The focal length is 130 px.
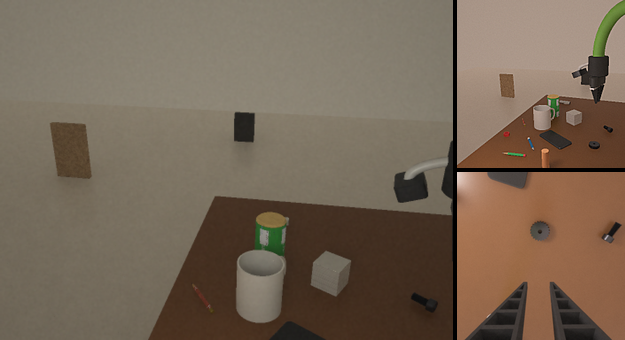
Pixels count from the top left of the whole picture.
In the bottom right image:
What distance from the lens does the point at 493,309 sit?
1.298 feet

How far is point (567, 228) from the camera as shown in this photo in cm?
29.5

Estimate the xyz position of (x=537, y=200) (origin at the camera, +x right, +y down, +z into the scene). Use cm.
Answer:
(-0.7, -11.6, 27.2)

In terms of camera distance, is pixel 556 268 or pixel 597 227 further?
pixel 556 268

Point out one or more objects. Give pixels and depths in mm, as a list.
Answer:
- gear (538, 227): 282 mm
- bolt (611, 233): 282 mm

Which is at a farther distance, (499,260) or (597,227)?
(499,260)

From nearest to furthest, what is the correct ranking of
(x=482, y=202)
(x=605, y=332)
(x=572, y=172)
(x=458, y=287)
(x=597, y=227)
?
(x=572, y=172), (x=482, y=202), (x=597, y=227), (x=458, y=287), (x=605, y=332)

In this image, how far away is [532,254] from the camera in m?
0.322

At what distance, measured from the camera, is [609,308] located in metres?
0.393

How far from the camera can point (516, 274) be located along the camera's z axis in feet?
1.131

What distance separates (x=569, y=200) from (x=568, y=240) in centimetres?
8.6

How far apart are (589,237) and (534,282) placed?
0.186 m

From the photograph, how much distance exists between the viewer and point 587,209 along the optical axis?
27.9cm

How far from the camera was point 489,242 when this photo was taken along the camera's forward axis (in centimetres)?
30.9

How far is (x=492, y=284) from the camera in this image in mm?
358

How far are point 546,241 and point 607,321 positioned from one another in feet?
1.100

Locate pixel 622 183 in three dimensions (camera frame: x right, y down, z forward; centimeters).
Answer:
(16.4, -14.7, 25.9)

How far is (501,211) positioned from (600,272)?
0.947 ft
